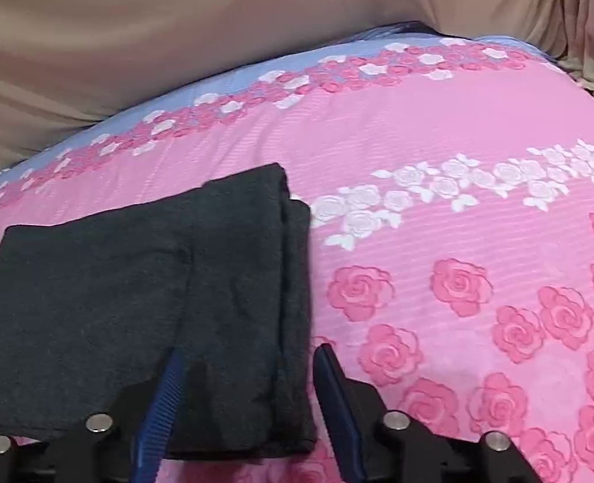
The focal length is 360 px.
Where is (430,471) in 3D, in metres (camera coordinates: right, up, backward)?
(0.030, -0.046, -0.059)

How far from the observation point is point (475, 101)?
1.075 ft

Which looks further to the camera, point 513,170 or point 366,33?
point 366,33

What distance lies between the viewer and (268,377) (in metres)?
0.141

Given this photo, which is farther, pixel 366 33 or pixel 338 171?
pixel 366 33

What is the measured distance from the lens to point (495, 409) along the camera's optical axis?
0.130 m

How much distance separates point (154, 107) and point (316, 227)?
429mm

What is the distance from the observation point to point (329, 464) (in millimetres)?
130

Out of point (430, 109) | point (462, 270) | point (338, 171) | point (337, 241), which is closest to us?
point (462, 270)

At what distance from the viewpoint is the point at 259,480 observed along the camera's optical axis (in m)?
0.128

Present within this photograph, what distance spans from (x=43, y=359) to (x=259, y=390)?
0.144 metres

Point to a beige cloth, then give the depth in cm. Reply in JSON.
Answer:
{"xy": [133, 13], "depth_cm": 38.8}

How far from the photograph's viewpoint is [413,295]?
0.185m

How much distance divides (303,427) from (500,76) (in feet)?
1.462

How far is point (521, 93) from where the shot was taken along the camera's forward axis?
32.8 centimetres

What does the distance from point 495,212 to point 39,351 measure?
313mm

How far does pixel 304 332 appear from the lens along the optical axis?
0.166 meters

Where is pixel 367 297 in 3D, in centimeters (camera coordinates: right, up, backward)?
(3.9, -3.0, -19.0)
